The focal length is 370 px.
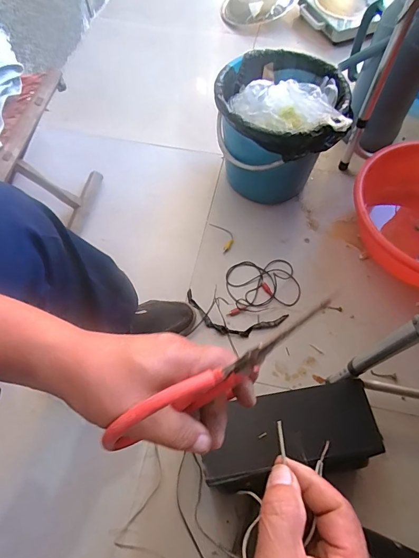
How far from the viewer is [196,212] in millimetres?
931

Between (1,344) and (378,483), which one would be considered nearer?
(1,344)

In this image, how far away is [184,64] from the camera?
145.2cm

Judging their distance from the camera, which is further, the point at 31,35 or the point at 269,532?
the point at 31,35

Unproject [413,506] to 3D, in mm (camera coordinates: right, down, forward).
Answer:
(348, 387, 625)

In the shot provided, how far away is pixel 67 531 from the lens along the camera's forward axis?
63.0 centimetres

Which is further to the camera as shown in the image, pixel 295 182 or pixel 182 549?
pixel 295 182

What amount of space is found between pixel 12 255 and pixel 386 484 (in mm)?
708

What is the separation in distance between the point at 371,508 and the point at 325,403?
23.0 centimetres

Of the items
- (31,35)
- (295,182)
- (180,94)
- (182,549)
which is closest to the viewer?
(182,549)

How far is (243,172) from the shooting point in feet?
2.719

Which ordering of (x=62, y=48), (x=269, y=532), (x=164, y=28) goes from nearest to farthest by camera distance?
1. (x=269, y=532)
2. (x=62, y=48)
3. (x=164, y=28)

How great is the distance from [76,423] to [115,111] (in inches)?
45.88

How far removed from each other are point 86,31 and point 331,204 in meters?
1.015

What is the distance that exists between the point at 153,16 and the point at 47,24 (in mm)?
396

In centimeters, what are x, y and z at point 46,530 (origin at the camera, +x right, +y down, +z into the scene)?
(-28.1, 43.3, 63.1)

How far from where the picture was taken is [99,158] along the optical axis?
991 mm

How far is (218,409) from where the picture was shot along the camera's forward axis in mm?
295

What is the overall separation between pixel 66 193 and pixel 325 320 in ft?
2.202

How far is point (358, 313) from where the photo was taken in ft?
2.617

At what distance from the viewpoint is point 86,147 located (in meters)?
0.999

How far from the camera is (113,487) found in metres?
0.667

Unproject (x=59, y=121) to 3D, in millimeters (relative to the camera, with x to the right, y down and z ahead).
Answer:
(-455, -481, 1115)
